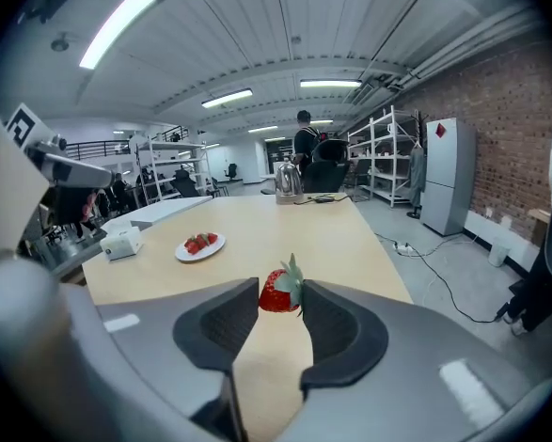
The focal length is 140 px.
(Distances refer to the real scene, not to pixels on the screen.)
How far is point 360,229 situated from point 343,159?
2.471 feet

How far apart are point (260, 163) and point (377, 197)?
12.936 feet

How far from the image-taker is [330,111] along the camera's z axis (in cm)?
394.5

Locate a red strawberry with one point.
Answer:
[279, 292]

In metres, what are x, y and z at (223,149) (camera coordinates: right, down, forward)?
(-2.052, -2.702, 4.936)

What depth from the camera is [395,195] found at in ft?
8.066

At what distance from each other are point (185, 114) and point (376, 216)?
5.470 meters

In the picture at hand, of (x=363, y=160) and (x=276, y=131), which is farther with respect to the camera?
(x=276, y=131)

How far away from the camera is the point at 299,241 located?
15.50 inches

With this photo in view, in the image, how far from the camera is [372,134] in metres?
2.607

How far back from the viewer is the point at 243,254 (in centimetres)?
36.5

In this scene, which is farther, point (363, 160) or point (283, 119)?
point (283, 119)

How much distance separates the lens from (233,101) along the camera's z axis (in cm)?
302.8

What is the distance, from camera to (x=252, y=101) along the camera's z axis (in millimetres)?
3196

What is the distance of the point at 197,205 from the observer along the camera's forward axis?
1.044 meters

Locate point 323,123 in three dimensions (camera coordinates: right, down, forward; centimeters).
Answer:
(173.2, -353.5, 434.7)

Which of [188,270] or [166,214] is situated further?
[166,214]

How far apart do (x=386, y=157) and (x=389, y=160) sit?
2.843ft
